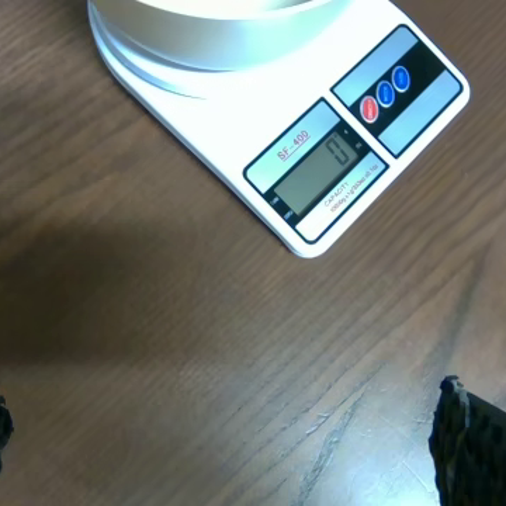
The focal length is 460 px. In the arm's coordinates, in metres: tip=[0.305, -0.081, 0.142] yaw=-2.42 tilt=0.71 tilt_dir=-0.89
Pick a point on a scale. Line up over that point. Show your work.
Scale: at (307, 92)
Spot straight below the gripper: (211, 389)
Gap right in the image ≈ 0.051 m
Gap up in the image ≈ 0.161 m
Image right, in the arm's axes = (cos(yaw), sin(yaw)) = (cos(-2.42), sin(-2.42)) = (-0.751, -0.661)
Image up, in the arm's axes = (-sin(yaw), cos(yaw)) = (0.661, -0.751)
Move = gap right · image right + gap up · image up = 0.051 · (-0.751, -0.661) + 0.161 · (0.661, -0.751) = (0.068, -0.155) m
Target = tip + move = (0.305, -0.081) + (0.068, -0.155) = (0.373, -0.236) m
Length of the move = √(0.068² + (-0.155)²) = 0.169 m
Lined up to begin with (within 0.02 m)? 0.169 ≥ 0.02, so no
